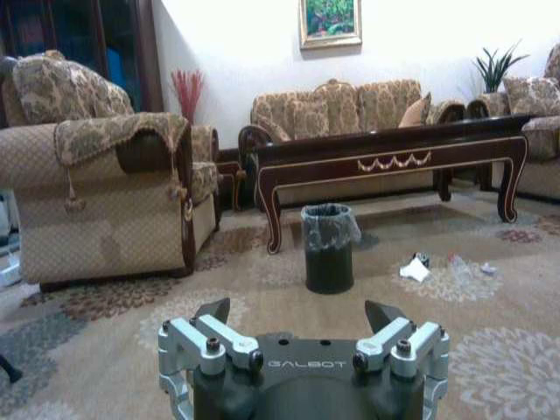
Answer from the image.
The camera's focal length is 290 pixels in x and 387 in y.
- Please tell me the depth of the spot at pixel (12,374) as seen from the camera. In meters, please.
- 0.92 m
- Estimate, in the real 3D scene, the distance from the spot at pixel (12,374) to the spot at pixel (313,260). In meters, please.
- 1.08 m
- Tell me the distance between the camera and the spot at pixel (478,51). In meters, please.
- 3.56 m
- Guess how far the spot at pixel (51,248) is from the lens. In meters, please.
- 1.49 m
